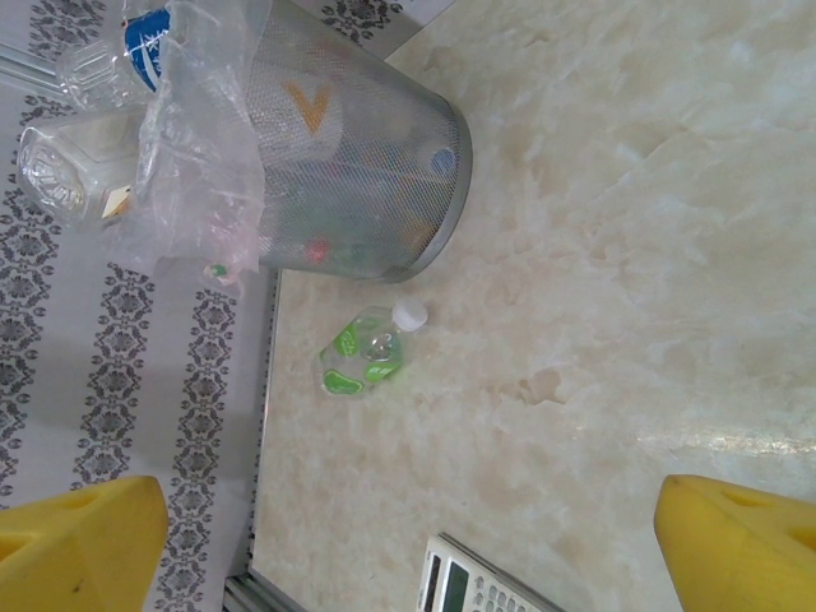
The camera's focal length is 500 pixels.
For the next grasp on the bin at (370,166), shift left or shift right? left
For the next grasp on the flat grey calculator at (478,589), shift left or shift right? right
In the end effector frame, what up/down move lines me up with the flat grey calculator at (478,589)? (in inches) A rough figure will do. Target offset 12 inches down.
How far should the end effector advance along its axis to be level with the flat grey calculator at (478,589)? (in inches) A rough figure will do. Close to 7 inches.
how far till the fingertips are even with the bin at (370,166)
(in inches) A rough figure will do. About 14 inches.
